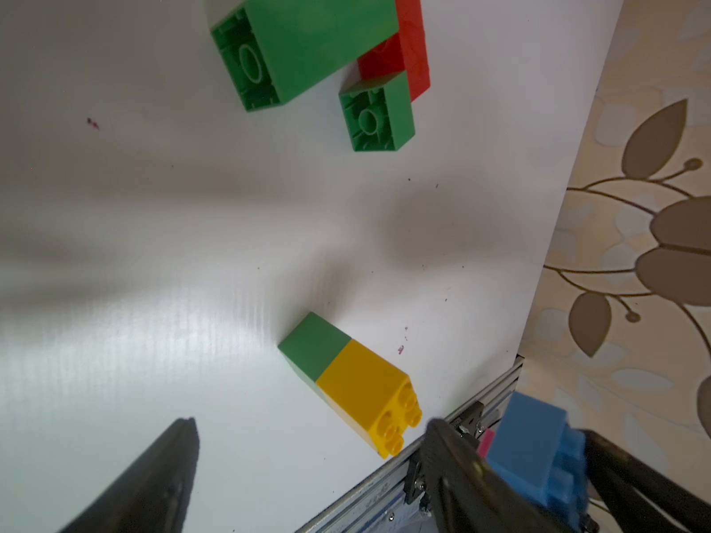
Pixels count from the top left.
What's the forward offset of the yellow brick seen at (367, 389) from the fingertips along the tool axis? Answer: ~1.6 in.
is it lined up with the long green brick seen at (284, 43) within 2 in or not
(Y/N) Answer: N.
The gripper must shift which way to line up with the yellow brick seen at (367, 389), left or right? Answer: Right.
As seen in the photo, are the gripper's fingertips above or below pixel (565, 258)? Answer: Below.
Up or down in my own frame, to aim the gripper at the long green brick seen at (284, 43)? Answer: Up.
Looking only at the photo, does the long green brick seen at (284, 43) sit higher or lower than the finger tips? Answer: Higher.
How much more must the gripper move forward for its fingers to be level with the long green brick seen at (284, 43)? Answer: ~2.7 in.
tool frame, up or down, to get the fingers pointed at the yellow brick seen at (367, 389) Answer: Down.
